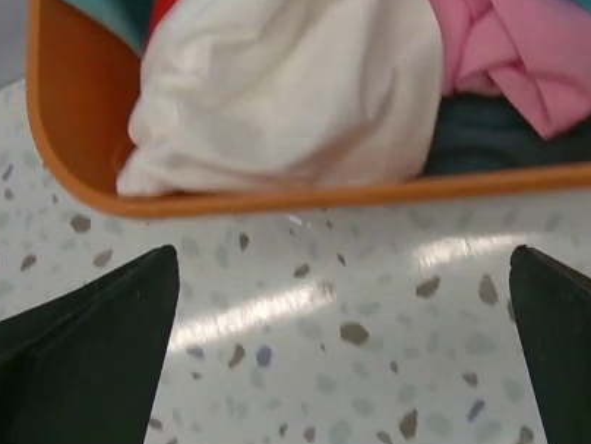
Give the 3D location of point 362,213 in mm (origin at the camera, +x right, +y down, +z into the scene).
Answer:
(48, -7, 413)

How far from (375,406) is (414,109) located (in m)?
0.22

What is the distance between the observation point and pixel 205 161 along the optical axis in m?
0.27

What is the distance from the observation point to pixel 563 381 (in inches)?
4.34

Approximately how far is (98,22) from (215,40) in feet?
0.33

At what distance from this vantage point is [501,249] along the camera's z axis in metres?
0.38

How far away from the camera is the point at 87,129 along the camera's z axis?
327mm

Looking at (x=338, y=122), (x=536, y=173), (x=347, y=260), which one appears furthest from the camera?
(x=347, y=260)

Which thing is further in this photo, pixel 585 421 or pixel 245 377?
pixel 245 377

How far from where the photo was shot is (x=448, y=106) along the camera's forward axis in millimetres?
310

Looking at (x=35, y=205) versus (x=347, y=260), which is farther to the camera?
(x=35, y=205)

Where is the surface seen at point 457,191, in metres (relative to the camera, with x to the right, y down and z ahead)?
(0.065, -0.012, 0.228)

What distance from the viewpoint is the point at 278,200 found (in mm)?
250

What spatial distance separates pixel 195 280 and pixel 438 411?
0.20m

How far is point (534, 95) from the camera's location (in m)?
0.28

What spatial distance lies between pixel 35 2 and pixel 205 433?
0.31 meters

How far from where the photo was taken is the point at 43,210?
51.7cm

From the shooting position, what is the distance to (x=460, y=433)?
0.38 m

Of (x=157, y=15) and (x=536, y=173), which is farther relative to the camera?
(x=157, y=15)

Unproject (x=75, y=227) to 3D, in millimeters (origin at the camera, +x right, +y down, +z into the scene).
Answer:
(-184, 4, 503)

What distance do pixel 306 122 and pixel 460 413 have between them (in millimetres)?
232

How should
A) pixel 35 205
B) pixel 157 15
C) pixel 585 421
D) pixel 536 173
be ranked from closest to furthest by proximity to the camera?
pixel 585 421
pixel 536 173
pixel 157 15
pixel 35 205

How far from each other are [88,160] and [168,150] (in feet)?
0.22
